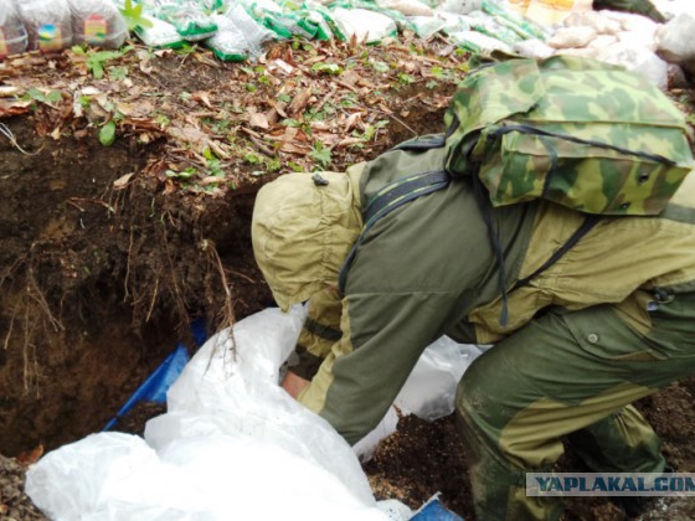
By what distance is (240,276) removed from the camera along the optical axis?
298 centimetres

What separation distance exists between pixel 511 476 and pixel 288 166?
1.65 m

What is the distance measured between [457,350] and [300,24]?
240 centimetres

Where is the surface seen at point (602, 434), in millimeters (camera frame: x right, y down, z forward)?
(1021, 698, 2664)

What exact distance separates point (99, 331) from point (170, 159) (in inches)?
35.9

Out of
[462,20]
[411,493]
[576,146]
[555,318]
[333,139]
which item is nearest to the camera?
[576,146]

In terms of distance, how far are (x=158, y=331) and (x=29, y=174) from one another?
3.04 feet

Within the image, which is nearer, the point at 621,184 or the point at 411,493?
the point at 621,184

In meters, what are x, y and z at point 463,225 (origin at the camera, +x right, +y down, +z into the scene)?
(0.34, -0.10, 1.92)

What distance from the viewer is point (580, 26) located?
217 inches

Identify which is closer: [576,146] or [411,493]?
[576,146]

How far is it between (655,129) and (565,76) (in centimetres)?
30

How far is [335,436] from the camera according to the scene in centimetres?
209

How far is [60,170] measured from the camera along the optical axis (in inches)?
115

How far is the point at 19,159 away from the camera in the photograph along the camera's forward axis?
2867mm

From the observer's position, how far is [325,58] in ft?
13.4

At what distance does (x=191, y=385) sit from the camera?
7.39 feet

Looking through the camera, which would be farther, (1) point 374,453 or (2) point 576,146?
(1) point 374,453

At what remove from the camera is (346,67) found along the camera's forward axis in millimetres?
4063

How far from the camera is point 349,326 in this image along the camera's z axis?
2.01m

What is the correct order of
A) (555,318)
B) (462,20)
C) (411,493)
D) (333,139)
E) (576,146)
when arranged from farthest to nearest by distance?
(462,20) → (333,139) → (411,493) → (555,318) → (576,146)

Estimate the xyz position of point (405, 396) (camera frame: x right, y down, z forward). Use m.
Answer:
(0.25, 0.59, 2.89)

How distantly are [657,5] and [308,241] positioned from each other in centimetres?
651
